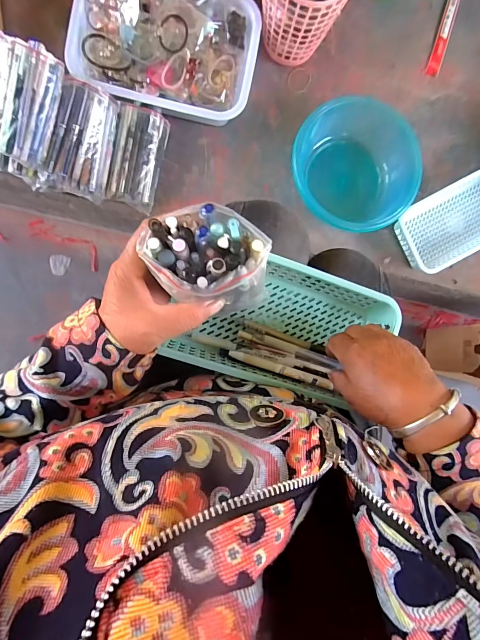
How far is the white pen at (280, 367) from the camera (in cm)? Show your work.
Edge pixels: (228, 352), (331, 383)
Actual size across the view ≈ 11.5 cm
Size in the image = √((331 − 228)² + (383 − 352)²) = 108 px
Focal length ≈ 350 px
Depth = focal length × actual size / size in the image = 350 × 11.5 / 108 = 37.3 cm
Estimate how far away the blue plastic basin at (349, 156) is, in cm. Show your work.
Edge pixels: (357, 95), (357, 233)
Actual size across the view ≈ 24.7 cm
Size in the image = 233 − 95 = 138 px
Depth = focal length × actual size / size in the image = 350 × 24.7 / 138 = 62.6 cm
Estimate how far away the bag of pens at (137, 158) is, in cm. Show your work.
Edge pixels: (147, 107), (130, 206)
Actual size across the view ≈ 17.1 cm
Size in the image = √((147 − 130)² + (206 − 107)²) = 100 px
Depth = focal length × actual size / size in the image = 350 × 17.1 / 100 = 59.9 cm
